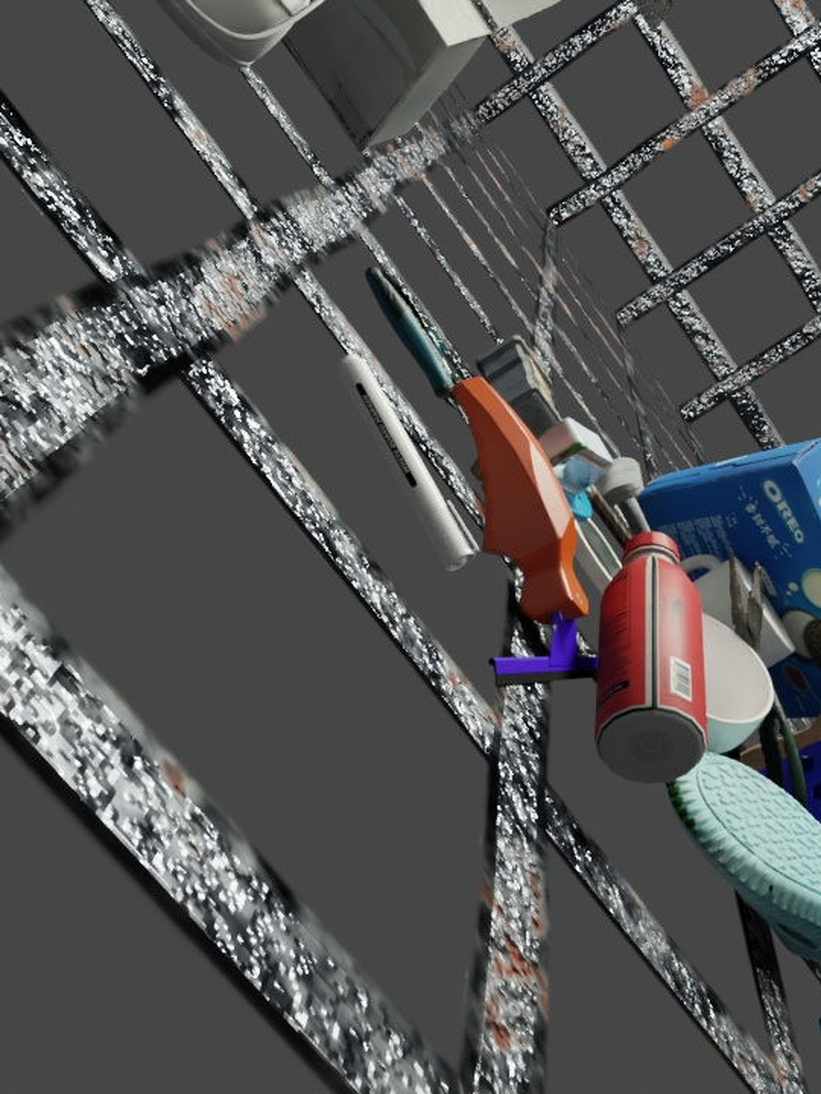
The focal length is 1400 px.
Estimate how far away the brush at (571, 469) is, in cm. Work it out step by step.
Edges: (549, 426), (592, 516)
Real span across the line of sight ≈ 6.7 cm
Apparent span = √((592 − 549)² + (516 − 426)²) = 100 px
Distance from the camera = focal length × real span ÷ apparent span = 1400 × 6.7 ÷ 100 = 93.8 cm
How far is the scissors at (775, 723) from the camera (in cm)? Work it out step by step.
Edges: (735, 558), (790, 793)
Real span across the line of sight ≈ 16.4 cm
Apparent span = √((790 − 735)² + (793 − 558)²) = 241 px
Distance from the camera = focal length × real span ÷ apparent span = 1400 × 16.4 ÷ 241 = 95.3 cm
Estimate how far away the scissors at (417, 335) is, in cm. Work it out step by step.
Edges: (368, 267), (455, 403)
Real span across the line of sight ≈ 11.0 cm
Apparent span = √((455 − 368)² + (403 − 267)²) = 161 px
Distance from the camera = focal length × real span ÷ apparent span = 1400 × 11.0 ÷ 161 = 95.7 cm
